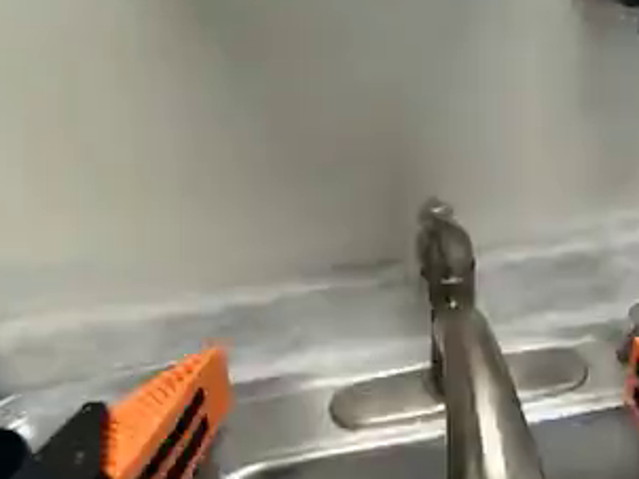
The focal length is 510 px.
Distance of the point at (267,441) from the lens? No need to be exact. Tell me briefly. It's 51 cm away.
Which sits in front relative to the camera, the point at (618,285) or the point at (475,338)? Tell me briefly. The point at (475,338).
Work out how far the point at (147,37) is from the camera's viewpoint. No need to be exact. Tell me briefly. Depth: 43 cm.
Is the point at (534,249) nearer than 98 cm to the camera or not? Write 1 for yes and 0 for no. 1
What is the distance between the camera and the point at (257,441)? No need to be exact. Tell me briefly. It's 51 cm away.
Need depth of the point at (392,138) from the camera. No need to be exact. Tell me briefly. 47 cm, roughly.
